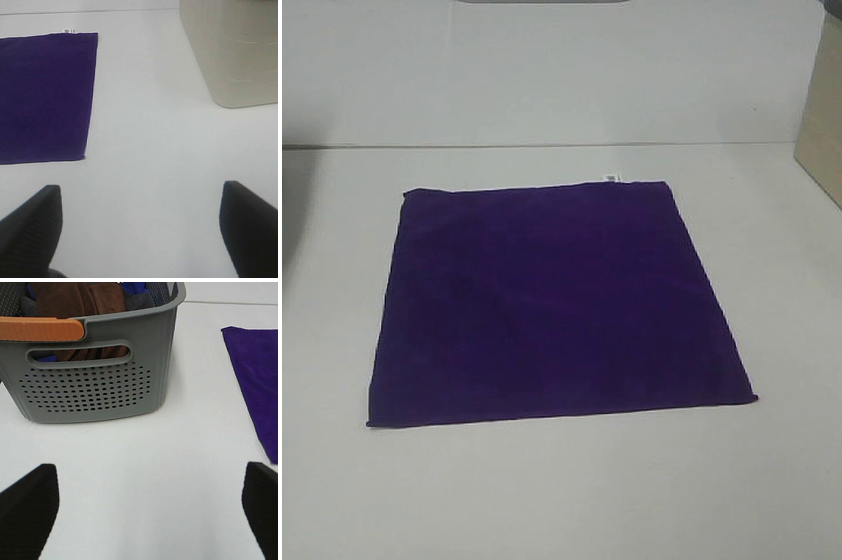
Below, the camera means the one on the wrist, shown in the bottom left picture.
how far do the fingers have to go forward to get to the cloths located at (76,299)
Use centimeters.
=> 40.7 centimeters
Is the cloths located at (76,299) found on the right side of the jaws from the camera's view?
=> nope
